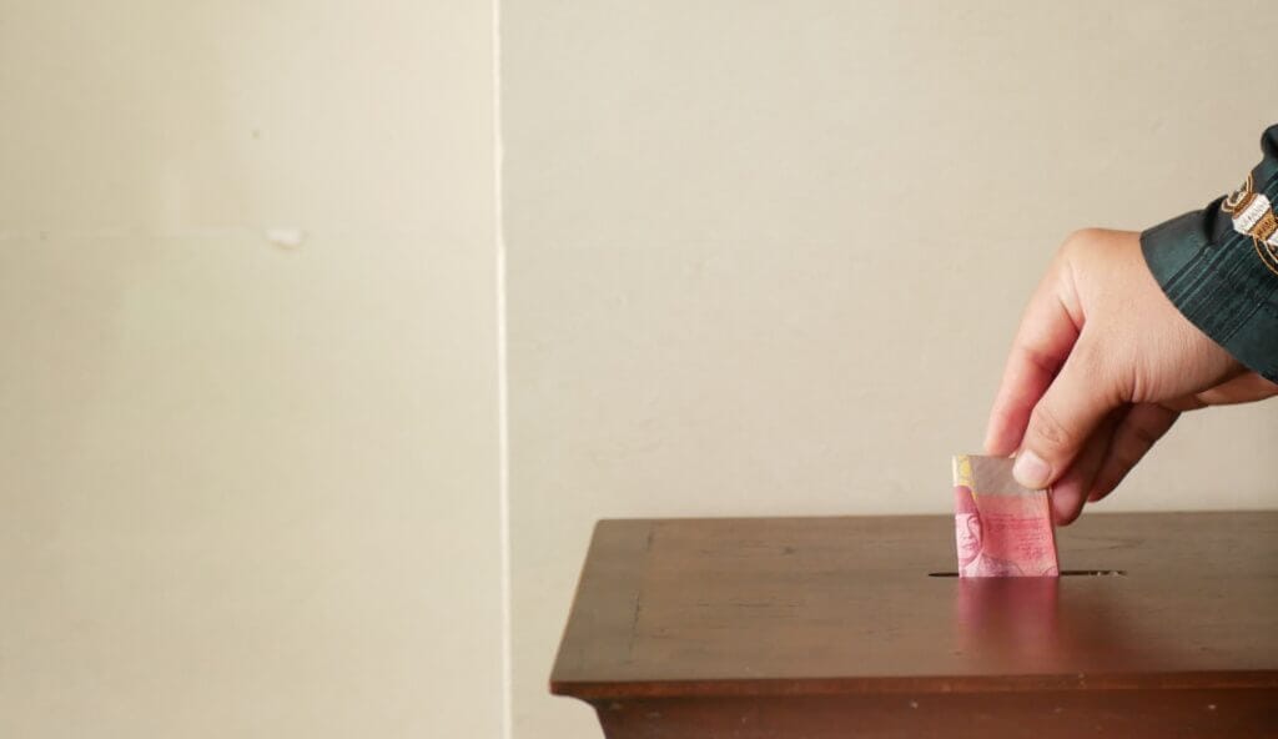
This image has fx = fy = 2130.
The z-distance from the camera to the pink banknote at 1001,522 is 0.795 m.
